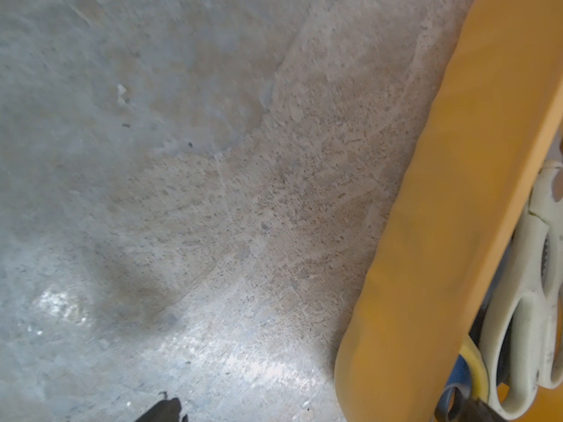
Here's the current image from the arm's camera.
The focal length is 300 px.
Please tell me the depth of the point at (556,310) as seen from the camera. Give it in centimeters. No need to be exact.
14 cm
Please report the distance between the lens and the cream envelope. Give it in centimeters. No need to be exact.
I can't spot any cream envelope.
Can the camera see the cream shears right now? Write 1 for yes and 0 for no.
1
